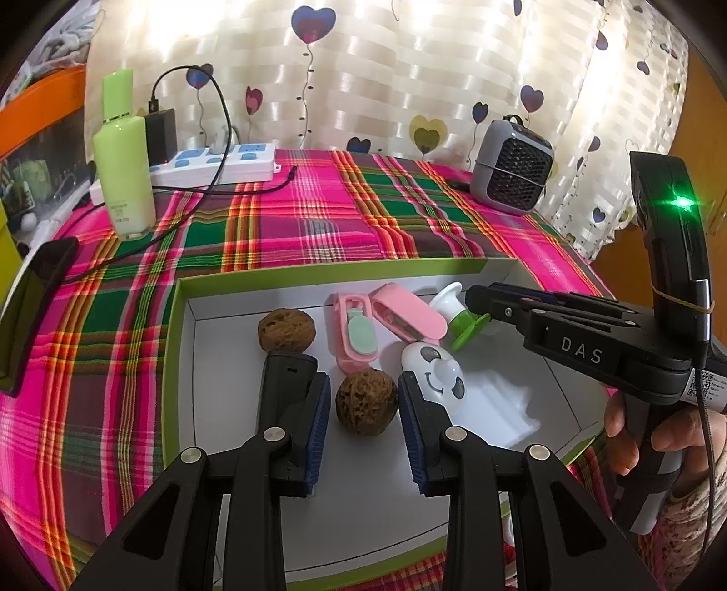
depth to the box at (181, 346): 117 millimetres.
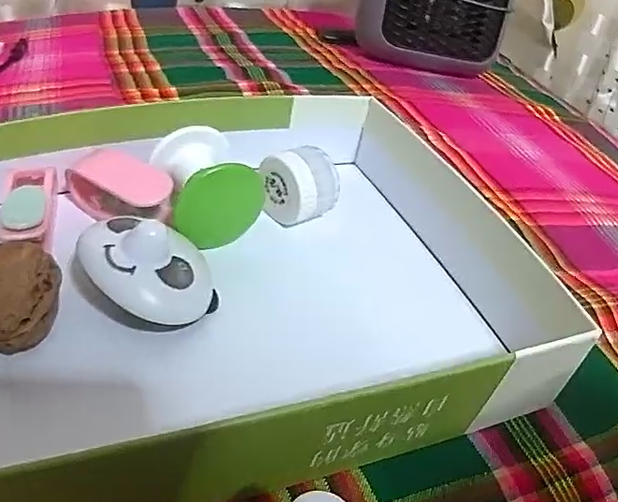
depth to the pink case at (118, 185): 185 millimetres.
